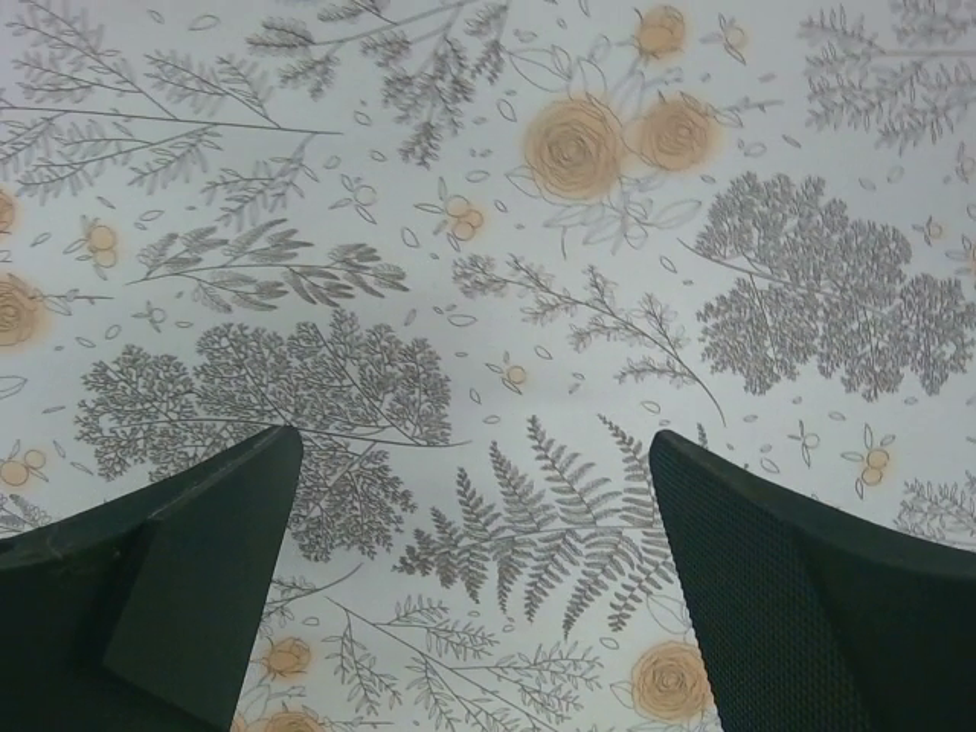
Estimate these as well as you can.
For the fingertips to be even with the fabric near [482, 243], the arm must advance 112 millimeters.
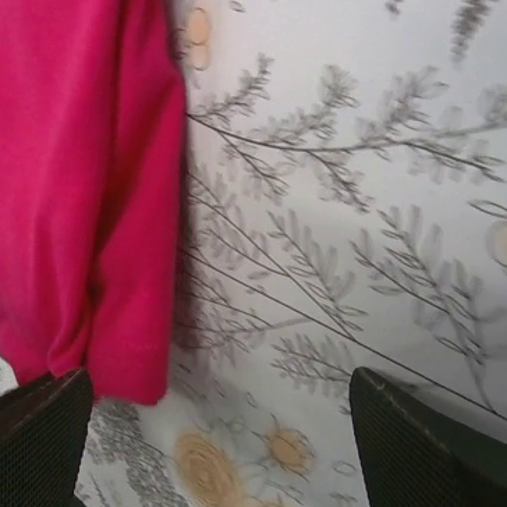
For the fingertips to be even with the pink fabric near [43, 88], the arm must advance 80 millimeters.
